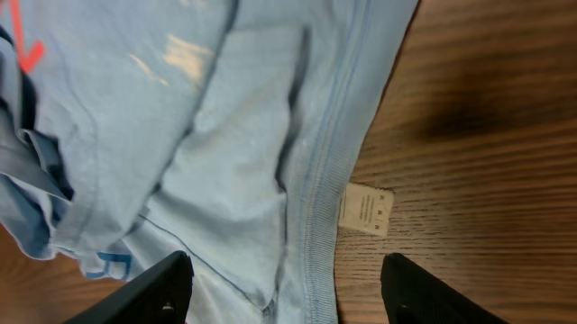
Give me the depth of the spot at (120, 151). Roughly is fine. Somewhere near 179 millimetres.
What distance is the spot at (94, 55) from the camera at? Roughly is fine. I'd estimate 149 millimetres.
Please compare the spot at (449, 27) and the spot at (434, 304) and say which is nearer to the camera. The closer one is the spot at (434, 304).
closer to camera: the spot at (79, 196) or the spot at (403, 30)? The spot at (403, 30), by the look of it.
